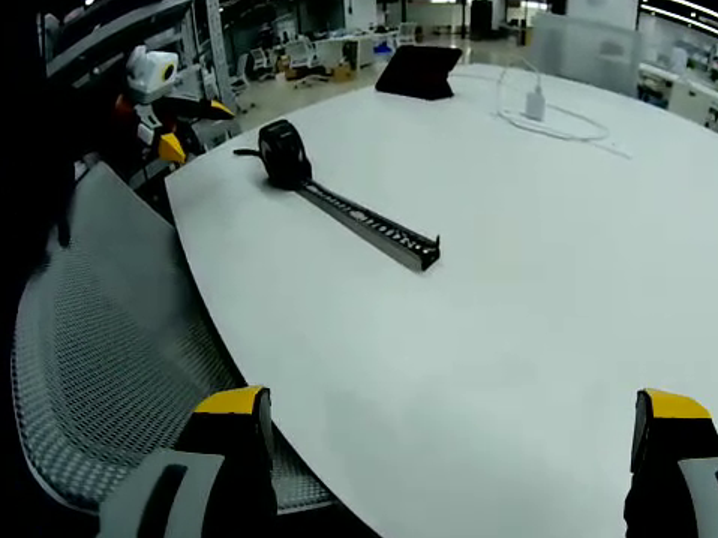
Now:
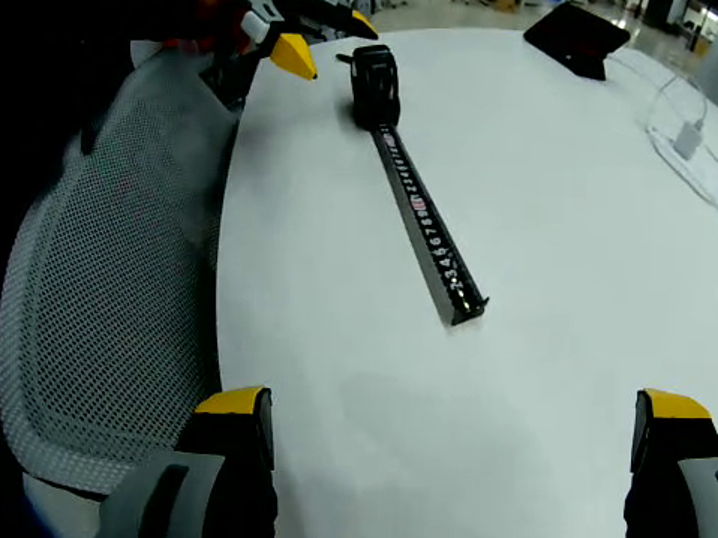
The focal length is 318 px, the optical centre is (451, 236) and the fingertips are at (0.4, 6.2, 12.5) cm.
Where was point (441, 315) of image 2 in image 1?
[411, 268]
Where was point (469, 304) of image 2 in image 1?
[427, 250]
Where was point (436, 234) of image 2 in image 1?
[381, 225]
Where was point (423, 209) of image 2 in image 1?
[363, 216]
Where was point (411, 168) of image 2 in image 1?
[339, 198]
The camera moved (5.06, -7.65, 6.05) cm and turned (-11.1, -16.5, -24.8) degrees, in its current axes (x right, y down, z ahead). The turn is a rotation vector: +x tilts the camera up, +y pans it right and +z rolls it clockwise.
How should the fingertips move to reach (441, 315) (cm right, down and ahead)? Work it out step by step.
Match in image 1: (411, 268)
Lens distortion: small
Without the rotation = (411, 268) rotated by (11.1, 16.5, 24.8) degrees = (504, 208)
Parallax in y = 208 − 315 = -107 px
Pixels from centre = 208 − 236 = -28 px
Depth = (focal length × move down − pixels from centre × move ahead) ÷ parallax = (318 × (-7.65) − (-28) × 6.05) ÷ (-107) = (-2432.7 − (-169.4)) ÷ (-107) = -2263.3 ÷ (-107) = 21.2 cm
Right of the camera ≈ -0.7 cm
Down from the camera ≈ 5.4 cm
From the fingertips = (right, down, depth) − fingertips = (-0.7, 5.4, 21.2) − (0.4, 6.2, 12.5) = (-1.1, -0.8, 8.7) cm
Is that point where the fingertips would close? no
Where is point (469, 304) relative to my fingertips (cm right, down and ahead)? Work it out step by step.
Match in image 1: (427, 250)
Lens distortion: small
Without the rotation = (427, 250) rotated by (11.1, 16.5, 24.8) degrees = (527, 198)
Parallax in y = 198 − 304 = -106 px
Pixels from centre = 198 − 236 = -38 px
Depth = (focal length × move down − pixels from centre × move ahead) ÷ parallax = (318 × (-7.65) − (-38) × 6.05) ÷ (-106) = (-2432.7 − (-229.9)) ÷ (-106) = -2202.8 ÷ (-106) = 20.8 cm
Right of the camera = (x − centre x) × depth ÷ focal length = (469 − 451) × 20.8 ÷ 318 = 1.2 cm
Down from the camera = (y − centre y) × depth ÷ focal length = (304 − 236) × 20.8 ÷ 318 = 4.4 cm
From the fingertips = (right, down, depth) − fingertips = (1.2, 4.4, 20.8) − (0.4, 6.2, 12.5) = (0.8, -1.8, 8.3) cm
Is that point where the fingertips would close? no
